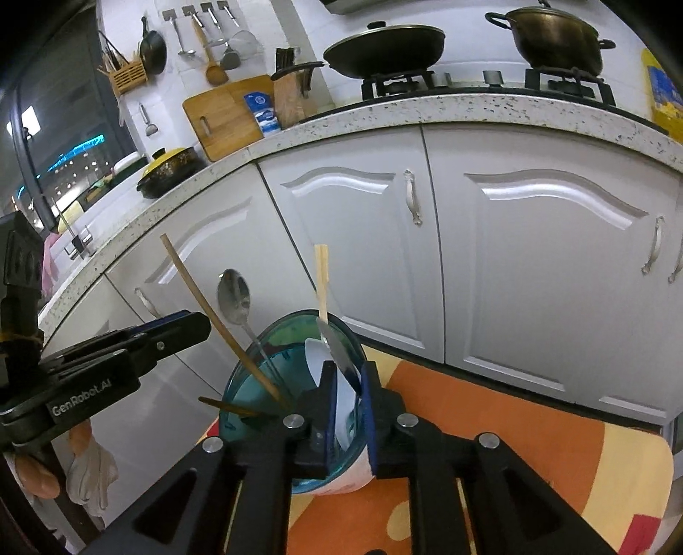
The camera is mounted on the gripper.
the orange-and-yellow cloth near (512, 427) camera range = 7.9 inches
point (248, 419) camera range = 7.3 inches
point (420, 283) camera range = 23.2 inches
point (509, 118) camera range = 8.8 inches
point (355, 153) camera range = 17.1 inches
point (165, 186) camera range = 26.4 inches
